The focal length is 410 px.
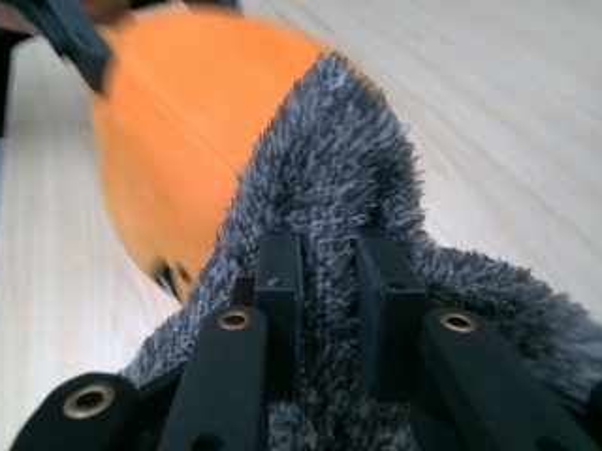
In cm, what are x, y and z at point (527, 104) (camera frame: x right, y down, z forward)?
(15.2, -8.2, 28.1)

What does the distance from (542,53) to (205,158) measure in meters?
0.31

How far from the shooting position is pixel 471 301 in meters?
0.09

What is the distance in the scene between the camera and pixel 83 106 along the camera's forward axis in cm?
32.2

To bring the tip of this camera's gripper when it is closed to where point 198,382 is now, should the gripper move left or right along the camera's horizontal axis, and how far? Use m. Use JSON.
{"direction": "left", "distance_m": 0.017}

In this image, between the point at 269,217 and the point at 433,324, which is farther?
the point at 269,217

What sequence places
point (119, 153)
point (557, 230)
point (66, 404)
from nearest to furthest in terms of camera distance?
1. point (66, 404)
2. point (119, 153)
3. point (557, 230)

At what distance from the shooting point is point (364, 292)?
0.272 ft

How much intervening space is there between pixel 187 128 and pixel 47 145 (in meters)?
0.21

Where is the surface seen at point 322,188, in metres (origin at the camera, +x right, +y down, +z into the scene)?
(0.005, -0.008, 0.092)

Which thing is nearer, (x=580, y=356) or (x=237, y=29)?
(x=580, y=356)

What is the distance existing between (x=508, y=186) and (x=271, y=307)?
0.20 m

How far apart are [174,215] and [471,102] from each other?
233 mm

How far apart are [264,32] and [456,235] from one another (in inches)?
5.27

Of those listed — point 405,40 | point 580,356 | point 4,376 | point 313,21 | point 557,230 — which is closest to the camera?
point 580,356

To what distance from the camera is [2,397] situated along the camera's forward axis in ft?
0.55

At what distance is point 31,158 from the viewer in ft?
0.92

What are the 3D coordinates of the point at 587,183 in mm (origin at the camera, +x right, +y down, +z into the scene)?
(156, -23, 229)

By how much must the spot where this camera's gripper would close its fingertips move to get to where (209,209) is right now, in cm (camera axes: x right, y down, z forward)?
(-3.3, -1.4, 1.7)

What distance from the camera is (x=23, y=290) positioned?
206mm

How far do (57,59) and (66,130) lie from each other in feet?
0.44

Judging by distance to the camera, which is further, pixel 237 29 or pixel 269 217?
pixel 237 29

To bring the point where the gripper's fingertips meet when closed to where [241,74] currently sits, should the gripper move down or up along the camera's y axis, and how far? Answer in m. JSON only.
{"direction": "up", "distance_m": 0.063}

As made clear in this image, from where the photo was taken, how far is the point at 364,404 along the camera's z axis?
0.277 feet

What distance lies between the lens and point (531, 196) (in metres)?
0.23

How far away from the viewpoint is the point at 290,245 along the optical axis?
0.290 ft

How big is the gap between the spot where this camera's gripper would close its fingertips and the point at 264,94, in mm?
65
